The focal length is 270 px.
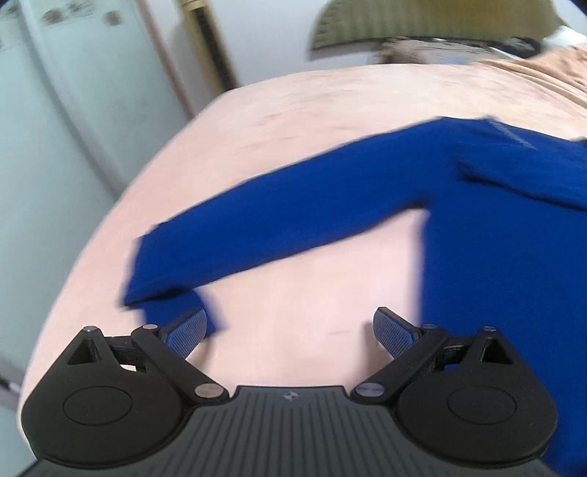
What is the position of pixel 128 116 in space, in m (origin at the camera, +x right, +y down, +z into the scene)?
(-0.644, -0.505, 0.870)

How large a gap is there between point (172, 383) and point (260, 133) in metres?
0.391

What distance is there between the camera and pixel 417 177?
235 millimetres

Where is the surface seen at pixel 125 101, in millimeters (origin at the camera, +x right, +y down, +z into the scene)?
(-663, -569, 845)

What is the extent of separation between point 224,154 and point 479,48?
4.412 feet

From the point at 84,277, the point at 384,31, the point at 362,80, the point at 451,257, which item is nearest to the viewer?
the point at 451,257

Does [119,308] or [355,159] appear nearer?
[119,308]

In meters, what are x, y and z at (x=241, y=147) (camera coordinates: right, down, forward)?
(-0.071, -0.138, 0.374)

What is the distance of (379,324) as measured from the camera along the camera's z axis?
13.0 centimetres

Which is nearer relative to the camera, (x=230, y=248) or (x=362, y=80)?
(x=230, y=248)

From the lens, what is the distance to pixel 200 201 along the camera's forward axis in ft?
0.997

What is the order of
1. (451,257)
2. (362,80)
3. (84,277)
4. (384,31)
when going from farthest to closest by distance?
(384,31), (362,80), (84,277), (451,257)

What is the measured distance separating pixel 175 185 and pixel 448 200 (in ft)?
1.084

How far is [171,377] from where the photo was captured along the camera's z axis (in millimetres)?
64

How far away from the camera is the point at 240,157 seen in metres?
0.352

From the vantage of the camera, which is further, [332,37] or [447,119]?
[332,37]

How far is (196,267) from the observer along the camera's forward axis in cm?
22.1

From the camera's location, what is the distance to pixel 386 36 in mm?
1036

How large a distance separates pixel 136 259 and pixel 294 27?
4.497 feet

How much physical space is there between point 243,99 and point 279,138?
28.9 centimetres

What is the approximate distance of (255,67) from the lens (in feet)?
3.986

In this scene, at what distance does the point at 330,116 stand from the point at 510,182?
0.274m

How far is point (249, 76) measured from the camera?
1250 millimetres
